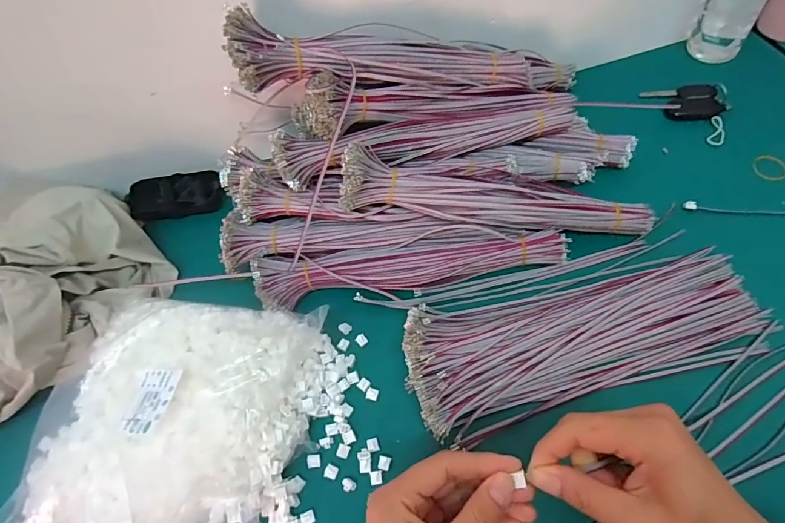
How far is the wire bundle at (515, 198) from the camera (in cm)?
40.6
